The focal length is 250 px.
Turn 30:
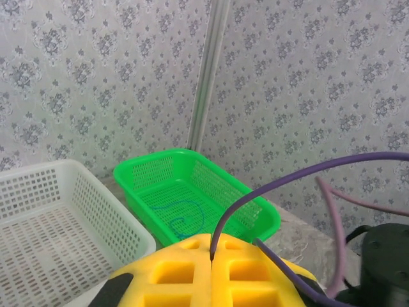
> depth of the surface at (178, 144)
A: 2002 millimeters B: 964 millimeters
B
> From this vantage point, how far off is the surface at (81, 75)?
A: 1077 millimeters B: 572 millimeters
B
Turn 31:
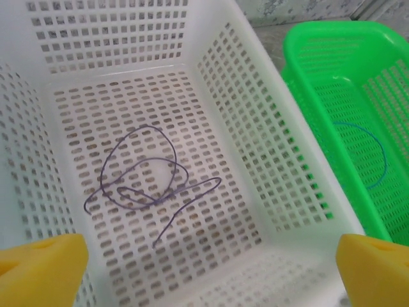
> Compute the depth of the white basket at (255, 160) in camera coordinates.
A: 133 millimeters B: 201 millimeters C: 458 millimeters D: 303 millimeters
D
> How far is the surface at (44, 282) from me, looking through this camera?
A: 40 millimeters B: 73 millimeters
B
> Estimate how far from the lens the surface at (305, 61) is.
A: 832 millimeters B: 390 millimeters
B
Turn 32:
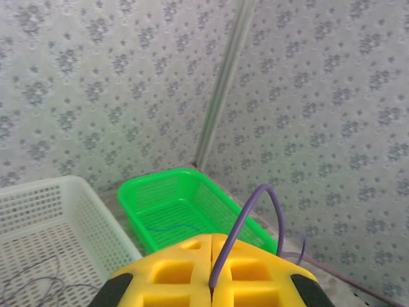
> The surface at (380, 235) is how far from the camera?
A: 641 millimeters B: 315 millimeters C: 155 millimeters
A
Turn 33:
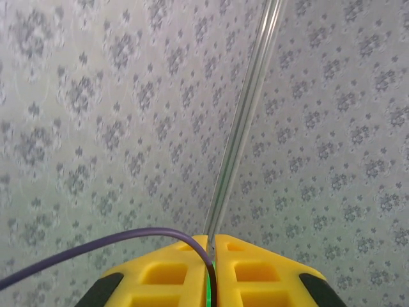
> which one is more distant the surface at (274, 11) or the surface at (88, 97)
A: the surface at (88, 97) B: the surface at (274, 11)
B
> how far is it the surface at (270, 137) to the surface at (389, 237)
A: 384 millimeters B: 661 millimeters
A
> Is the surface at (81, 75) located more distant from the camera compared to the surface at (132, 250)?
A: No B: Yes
A
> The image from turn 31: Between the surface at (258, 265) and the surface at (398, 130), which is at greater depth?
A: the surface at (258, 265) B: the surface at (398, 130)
B
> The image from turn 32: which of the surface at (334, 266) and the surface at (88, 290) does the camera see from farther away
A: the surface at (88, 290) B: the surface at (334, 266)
B
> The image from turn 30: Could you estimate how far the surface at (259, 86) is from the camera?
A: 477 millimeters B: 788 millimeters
B
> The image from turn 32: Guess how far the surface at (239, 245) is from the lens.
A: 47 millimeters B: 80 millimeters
B
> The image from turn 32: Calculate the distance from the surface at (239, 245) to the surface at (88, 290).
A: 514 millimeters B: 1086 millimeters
A
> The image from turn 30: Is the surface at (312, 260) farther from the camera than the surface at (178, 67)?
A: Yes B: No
B
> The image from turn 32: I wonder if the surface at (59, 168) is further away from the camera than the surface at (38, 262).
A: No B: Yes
B
